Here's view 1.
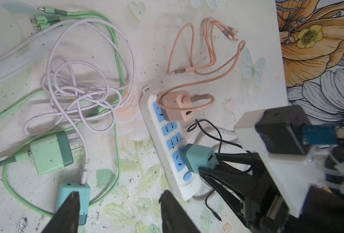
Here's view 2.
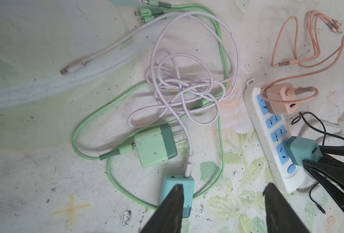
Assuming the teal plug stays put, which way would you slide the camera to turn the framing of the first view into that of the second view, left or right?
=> Left
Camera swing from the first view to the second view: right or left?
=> Left
